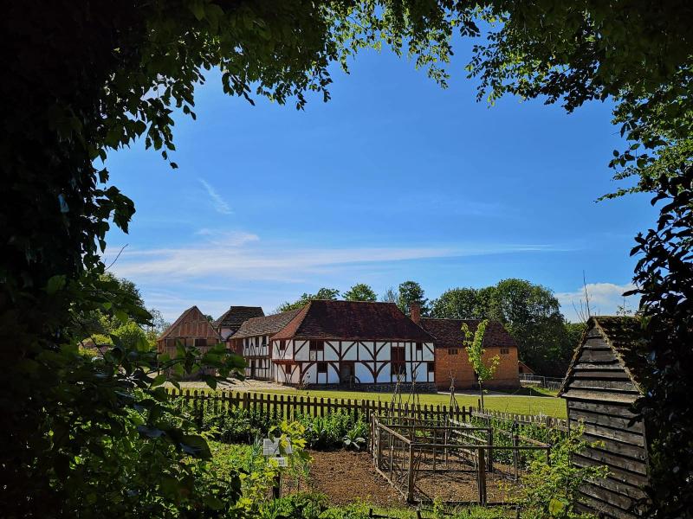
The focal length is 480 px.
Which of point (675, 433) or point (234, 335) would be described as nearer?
point (675, 433)

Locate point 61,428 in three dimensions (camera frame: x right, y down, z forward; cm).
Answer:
(-85, 50, 143)

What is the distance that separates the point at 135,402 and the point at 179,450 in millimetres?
210

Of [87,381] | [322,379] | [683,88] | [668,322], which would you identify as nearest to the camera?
[87,381]

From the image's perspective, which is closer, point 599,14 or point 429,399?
point 599,14

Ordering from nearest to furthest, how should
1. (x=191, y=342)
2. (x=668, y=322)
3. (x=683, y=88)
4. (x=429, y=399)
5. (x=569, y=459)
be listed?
1. (x=668, y=322)
2. (x=683, y=88)
3. (x=569, y=459)
4. (x=429, y=399)
5. (x=191, y=342)

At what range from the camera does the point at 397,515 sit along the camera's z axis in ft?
25.0

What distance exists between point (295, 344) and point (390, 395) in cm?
843

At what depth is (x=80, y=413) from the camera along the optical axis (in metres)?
1.49

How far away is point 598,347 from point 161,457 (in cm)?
870

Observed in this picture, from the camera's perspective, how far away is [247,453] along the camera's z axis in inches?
372

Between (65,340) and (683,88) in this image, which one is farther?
(683,88)

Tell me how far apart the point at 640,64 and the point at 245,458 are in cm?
861

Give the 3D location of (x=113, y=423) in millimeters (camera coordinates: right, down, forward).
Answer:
(-703, 494, 1452)

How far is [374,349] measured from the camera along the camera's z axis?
38844 mm

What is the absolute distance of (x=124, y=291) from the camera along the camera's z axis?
6.82 ft

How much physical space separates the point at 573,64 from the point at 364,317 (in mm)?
35292

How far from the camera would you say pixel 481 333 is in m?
21.2

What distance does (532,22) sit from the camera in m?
4.16

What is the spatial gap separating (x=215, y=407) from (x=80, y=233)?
13.6 meters

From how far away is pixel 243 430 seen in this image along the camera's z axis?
46.4ft

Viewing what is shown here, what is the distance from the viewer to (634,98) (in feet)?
14.9

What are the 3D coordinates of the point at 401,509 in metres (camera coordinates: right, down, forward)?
(0.95, 4.33, 8.33)
